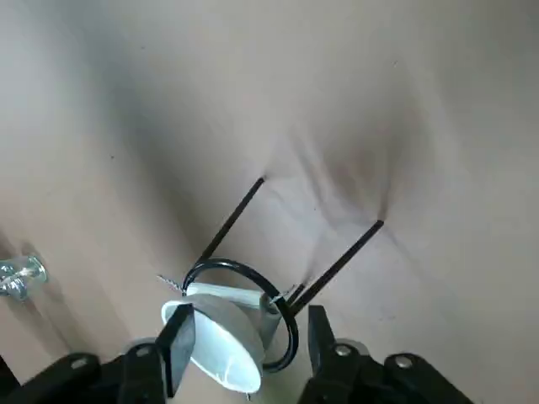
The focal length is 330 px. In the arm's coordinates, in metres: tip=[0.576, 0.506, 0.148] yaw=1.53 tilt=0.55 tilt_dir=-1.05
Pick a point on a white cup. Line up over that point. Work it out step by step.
White cup: pixel (221, 343)
Spot straight below the gripper: (340, 208)
Offset right in the image: about -0.013 m
Offset up in the image: about -0.016 m
Image right, in the arm's axes = (cos(yaw), sin(yaw)) = (cos(1.53), sin(1.53)) = (0.041, 0.999)
Image up, in the arm's axes = (-sin(yaw), cos(yaw)) = (-0.999, 0.041)
Move = offset right * image right + offset up * image up = -0.013 * (0.041, 0.999) + (-0.016) * (-0.999, 0.041) = (0.015, -0.014) m
Target = tip + move = (0.576, 0.506) + (0.015, -0.014) = (0.591, 0.492) m
Length of the move = sqrt(0.015^2 + (-0.014)^2) = 0.021 m
Lined up before the move (within 0.02 m)? 0.021 >= 0.02, so no
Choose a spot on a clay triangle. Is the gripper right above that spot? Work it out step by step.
Clay triangle: pixel (222, 293)
Spot straight below the gripper: (340, 208)
Offset right in the image: about -0.031 m
Offset up in the image: about -0.009 m
Image right, in the arm's axes = (cos(yaw), sin(yaw)) = (cos(1.53), sin(1.53)) = (0.041, 0.999)
Image up, in the arm's axes = (-sin(yaw), cos(yaw)) = (-0.999, 0.041)
Move = offset right * image right + offset up * image up = -0.031 * (0.041, 0.999) + (-0.009) * (-0.999, 0.041) = (0.008, -0.031) m
Target = tip + move = (0.576, 0.506) + (0.008, -0.031) = (0.584, 0.475) m
Length of the move = sqrt(0.008^2 + (-0.031)^2) = 0.032 m
Lined up (within 0.02 m)? 0.032 >= 0.02, so no
